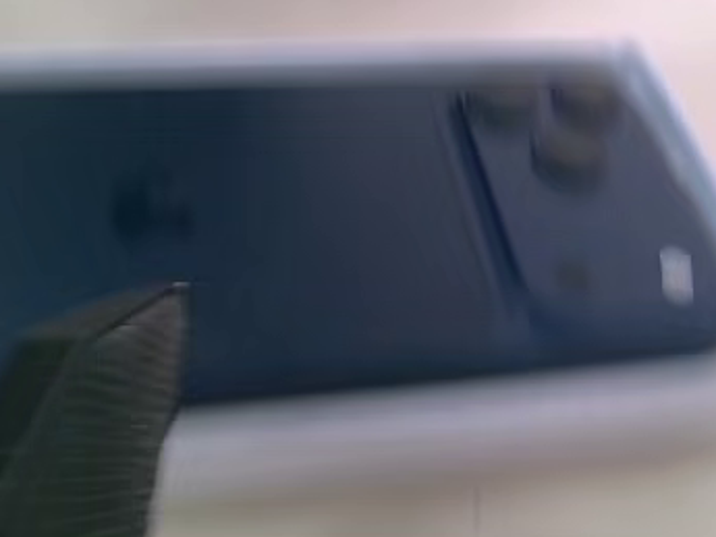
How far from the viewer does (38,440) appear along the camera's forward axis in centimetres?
6.4

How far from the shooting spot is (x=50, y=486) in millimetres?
65

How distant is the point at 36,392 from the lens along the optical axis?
0.068 metres

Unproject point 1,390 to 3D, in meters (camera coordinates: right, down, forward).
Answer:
(-0.030, 0.010, 0.070)

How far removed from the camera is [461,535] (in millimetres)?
122

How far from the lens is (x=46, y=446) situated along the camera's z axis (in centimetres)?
6.5

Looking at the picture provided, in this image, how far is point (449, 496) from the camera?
0.411ft

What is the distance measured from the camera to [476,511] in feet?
0.408

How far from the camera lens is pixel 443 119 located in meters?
0.169

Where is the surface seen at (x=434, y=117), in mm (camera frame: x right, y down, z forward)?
(16, -32, 170)

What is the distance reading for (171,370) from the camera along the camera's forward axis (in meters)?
0.096

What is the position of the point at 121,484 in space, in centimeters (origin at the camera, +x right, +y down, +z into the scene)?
(-2.2, 2.1, 7.9)
